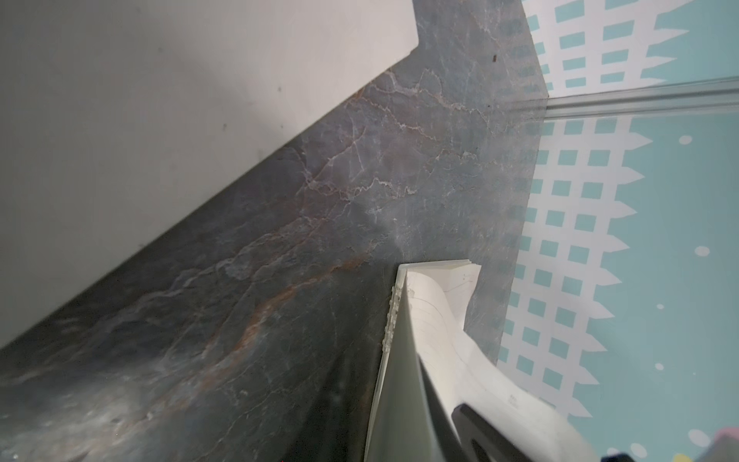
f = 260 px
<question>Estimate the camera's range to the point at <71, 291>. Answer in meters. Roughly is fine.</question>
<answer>Approximately 0.07 m.</answer>
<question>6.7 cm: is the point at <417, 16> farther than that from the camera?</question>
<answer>Yes.</answer>
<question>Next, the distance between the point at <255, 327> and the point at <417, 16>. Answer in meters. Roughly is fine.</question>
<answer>Looks like 0.19 m.</answer>
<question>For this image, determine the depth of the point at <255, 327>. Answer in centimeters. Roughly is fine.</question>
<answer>Around 11 cm.</answer>
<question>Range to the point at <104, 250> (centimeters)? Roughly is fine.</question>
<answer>Estimated at 7 cm.</answer>
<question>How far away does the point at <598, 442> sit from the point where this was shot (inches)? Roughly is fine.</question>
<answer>It's roughly 19 in from the lens.</answer>
